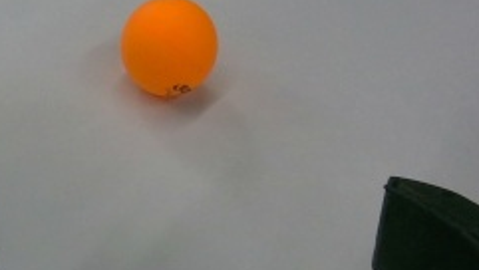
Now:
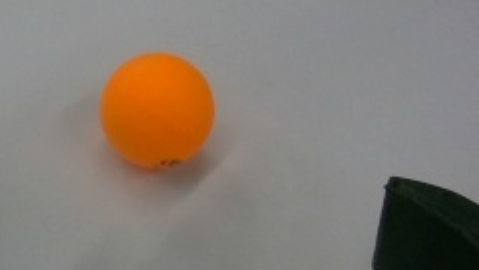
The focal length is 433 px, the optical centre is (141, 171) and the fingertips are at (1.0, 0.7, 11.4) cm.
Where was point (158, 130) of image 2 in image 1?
[171, 57]
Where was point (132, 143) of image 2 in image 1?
[148, 71]
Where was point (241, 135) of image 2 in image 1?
[242, 76]
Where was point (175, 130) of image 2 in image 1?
[187, 57]
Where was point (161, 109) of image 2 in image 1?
[174, 39]
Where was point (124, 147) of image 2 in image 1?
[141, 75]
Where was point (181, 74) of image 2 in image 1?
[191, 13]
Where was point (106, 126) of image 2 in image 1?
[125, 58]
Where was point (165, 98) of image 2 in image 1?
[178, 30]
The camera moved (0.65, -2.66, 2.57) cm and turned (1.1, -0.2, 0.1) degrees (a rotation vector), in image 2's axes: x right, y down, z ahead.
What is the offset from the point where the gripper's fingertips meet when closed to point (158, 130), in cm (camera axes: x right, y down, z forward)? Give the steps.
Same point in image 1: (171, 57)
Lens distortion: small
Without the rotation = (171, 57) rotated by (-1.1, 0.2, -0.1) degrees = (172, 66)
Disparity in y = 66 - 130 = -64 px
Pixels from centre = 66 - 171 = -105 px
Depth = (focal length * move down - pixels from centre * move ahead) / disparity = (433 * (-2.66) - (-105) * 2.57) / (-64) = (-1151.78 - (-269.85)) / (-64) = -881.93 / (-64) = 13.8 cm
Right of the camera = (x - centre x) * depth / focal length = (158 - 141) * 13.8 / 433 = 0.5 cm
Down from the camera = (y - centre y) * depth / focal length = (130 - 171) * 13.8 / 433 = -1.3 cm
Offset = (right, down, depth) - fingertips = (0.5, -1.3, 13.8) - (1.0, 0.7, 11.4) = (-0.5, -2.0, 2.4) cm
Would closing now pinch that exact spot? no
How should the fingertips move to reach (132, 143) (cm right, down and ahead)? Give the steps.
Same point in image 1: (148, 71)
Lens distortion: small
Without the rotation = (148, 71) rotated by (-1.1, 0.2, -0.1) degrees = (149, 80)
Disparity in y = 80 - 143 = -63 px
Pixels from centre = 80 - 171 = -91 px
Depth = (focal length * move down - pixels from centre * move ahead) / disparity = (433 * (-2.66) - (-91) * 2.57) / (-63) = (-1151.78 - (-233.87)) / (-63) = -917.91 / (-63) = 14.6 cm
Right of the camera = (x - centre x) * depth / focal length = (132 - 141) * 14.6 / 433 = -0.3 cm
Down from the camera = (y - centre y) * depth / focal length = (143 - 171) * 14.6 / 433 = -0.9 cm
Offset = (right, down, depth) - fingertips = (-0.3, -0.9, 14.6) - (1.0, 0.7, 11.4) = (-1.3, -1.6, 3.2) cm
Would closing now pinch that exact spot? no
